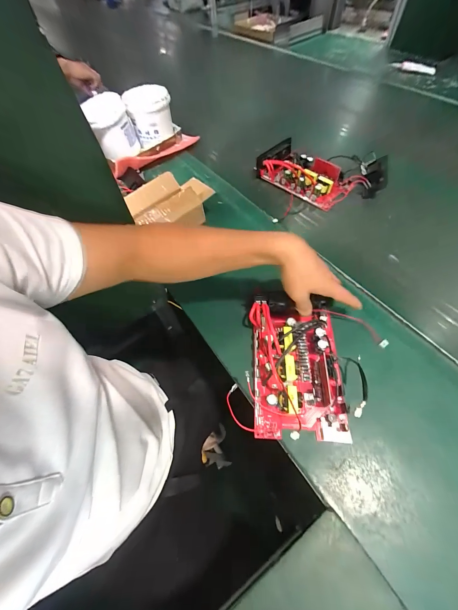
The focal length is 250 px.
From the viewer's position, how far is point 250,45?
135.6 cm

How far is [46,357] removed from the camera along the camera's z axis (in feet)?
0.71

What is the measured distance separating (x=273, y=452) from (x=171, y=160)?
1.02m

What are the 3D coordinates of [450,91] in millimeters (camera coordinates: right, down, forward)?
(760, -735, 863)

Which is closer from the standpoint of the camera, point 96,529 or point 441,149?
point 96,529

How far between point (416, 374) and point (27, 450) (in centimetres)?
48.1

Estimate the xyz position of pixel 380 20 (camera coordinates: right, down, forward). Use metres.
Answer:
(0.735, -1.382, 1.220)

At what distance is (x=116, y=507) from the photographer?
0.31 metres

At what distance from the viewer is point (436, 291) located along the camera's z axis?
26.65 inches

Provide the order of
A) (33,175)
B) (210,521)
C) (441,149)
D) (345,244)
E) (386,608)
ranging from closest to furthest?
(386,608)
(33,175)
(210,521)
(345,244)
(441,149)

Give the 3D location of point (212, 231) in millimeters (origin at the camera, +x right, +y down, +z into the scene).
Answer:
(-23, -102, 347)

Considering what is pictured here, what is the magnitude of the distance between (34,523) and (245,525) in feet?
1.11

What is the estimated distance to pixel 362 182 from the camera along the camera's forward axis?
0.60 metres

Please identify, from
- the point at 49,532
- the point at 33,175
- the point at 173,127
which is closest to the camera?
the point at 49,532

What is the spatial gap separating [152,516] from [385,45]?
1.88 metres

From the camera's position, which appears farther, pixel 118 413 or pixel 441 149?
pixel 441 149

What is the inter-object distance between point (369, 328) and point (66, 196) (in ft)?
1.69

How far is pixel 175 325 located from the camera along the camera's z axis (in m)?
0.73

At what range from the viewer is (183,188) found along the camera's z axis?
544 mm

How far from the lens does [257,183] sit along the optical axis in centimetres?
67.4

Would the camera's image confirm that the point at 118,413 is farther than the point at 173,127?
No

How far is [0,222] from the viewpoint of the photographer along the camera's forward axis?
0.20 metres

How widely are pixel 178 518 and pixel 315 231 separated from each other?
0.64 meters
